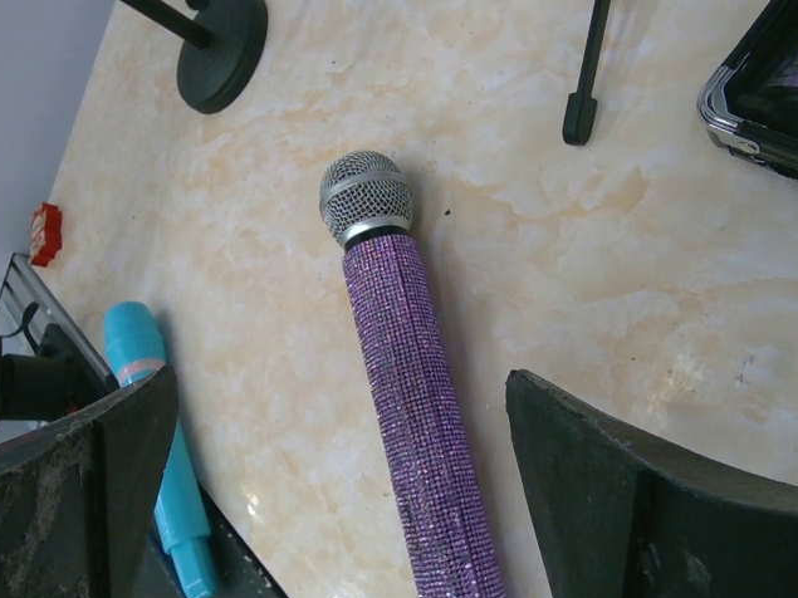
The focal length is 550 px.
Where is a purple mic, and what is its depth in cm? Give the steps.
Pixel: (365, 195)
Edges: (371, 390), (448, 372)
Span in pixels = √((448 − 371)² + (390 − 372)²) = 79 px
True span ≈ 3.7 cm
Distance = focal length × true span ÷ span in pixels = 550 × 3.7 ÷ 79 = 25.8 cm
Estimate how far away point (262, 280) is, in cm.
38.6
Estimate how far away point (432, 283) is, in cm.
29.2
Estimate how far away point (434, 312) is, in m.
0.288
